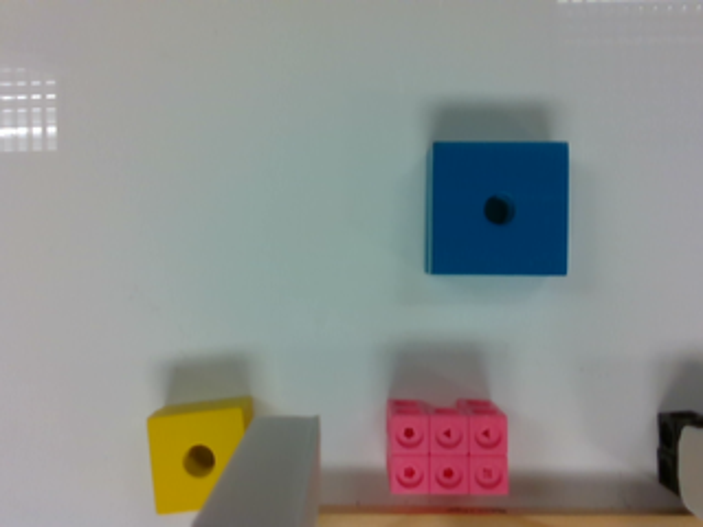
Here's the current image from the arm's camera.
point (308, 205) depth value ... 38 centimetres
point (488, 380) depth value ... 38 centimetres
point (135, 460) depth value ... 38 centimetres
point (517, 299) depth value ... 38 centimetres
point (451, 49) depth value ... 38 centimetres
point (583, 187) depth value ... 38 centimetres
measured depth of point (451, 402) ... 38 centimetres
